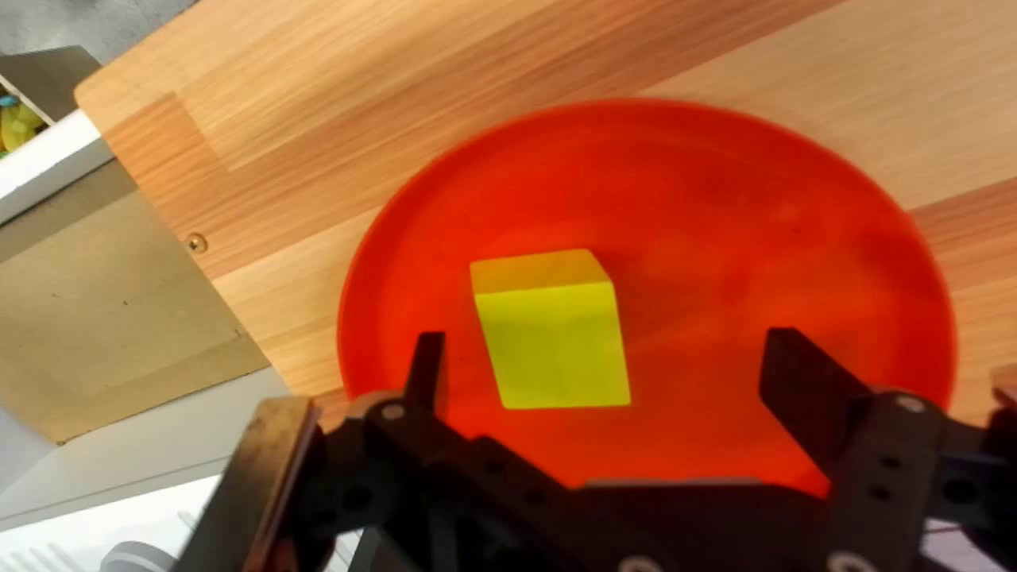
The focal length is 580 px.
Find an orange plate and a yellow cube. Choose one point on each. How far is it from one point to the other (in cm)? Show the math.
Orange plate: pixel (747, 237), depth ≈ 16.8 cm
Yellow cube: pixel (542, 292), depth ≈ 15.8 cm
Gap across the image ≈ 6.2 cm
Depth gap = 16.8 − 15.8 = 1.0 cm
Straight-line distance = √(gap across the image² + depth gap²) = √(6.2² + 1.0²) = 6.3 cm
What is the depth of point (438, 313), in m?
0.204
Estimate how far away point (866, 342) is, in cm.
17.4
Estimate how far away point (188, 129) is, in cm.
18.9
